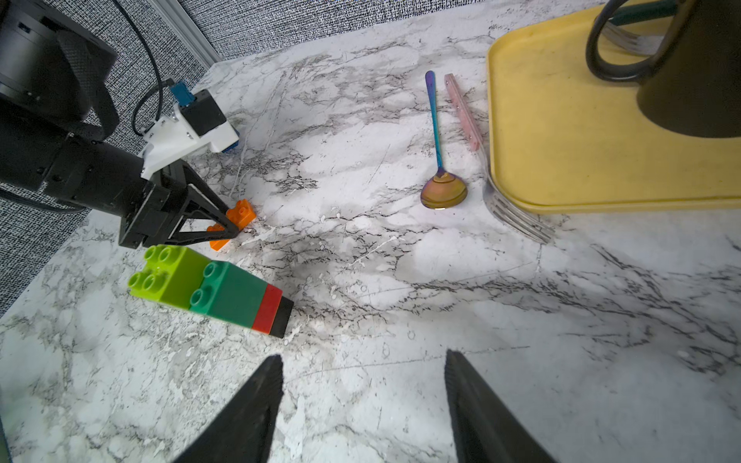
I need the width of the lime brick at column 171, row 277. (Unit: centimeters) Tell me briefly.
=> 3.5 cm, roughly.
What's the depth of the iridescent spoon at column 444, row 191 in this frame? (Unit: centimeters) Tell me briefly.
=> It's roughly 22.6 cm from the lens.
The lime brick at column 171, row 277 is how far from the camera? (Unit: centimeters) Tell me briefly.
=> Depth: 15.1 cm.
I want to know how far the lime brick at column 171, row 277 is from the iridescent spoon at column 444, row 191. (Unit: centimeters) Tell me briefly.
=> Estimated: 20.5 cm.
